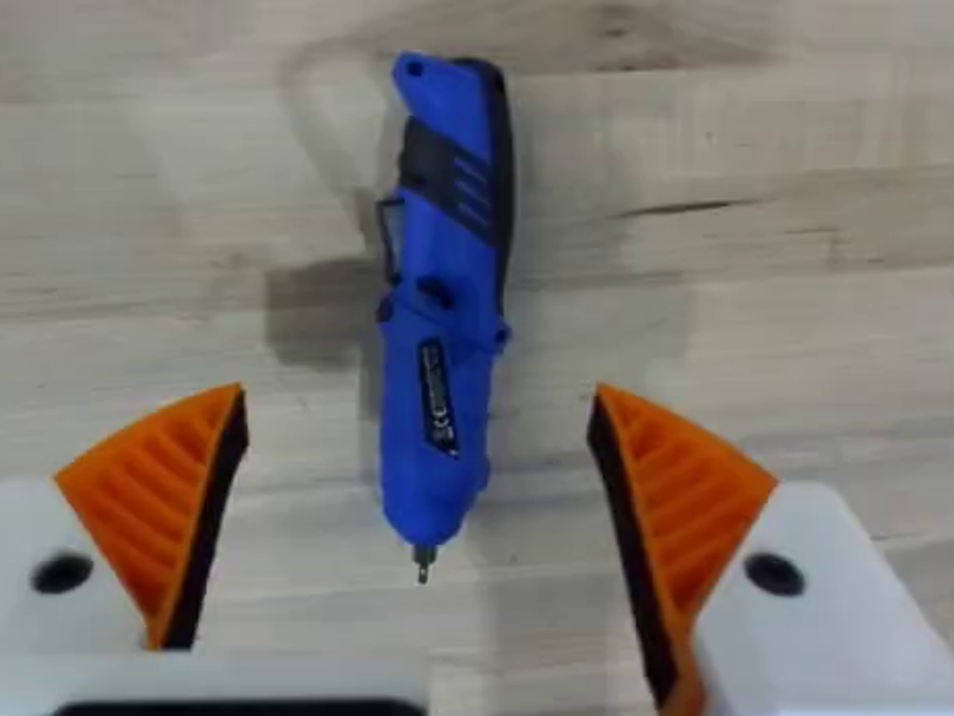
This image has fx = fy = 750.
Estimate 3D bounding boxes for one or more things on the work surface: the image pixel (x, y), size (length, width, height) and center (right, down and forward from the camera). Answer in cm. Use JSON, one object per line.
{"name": "blue electric screwdriver", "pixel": [447, 225], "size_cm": [21.3, 5.2, 4.9], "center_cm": [-1.7, -1.5, 32.9]}

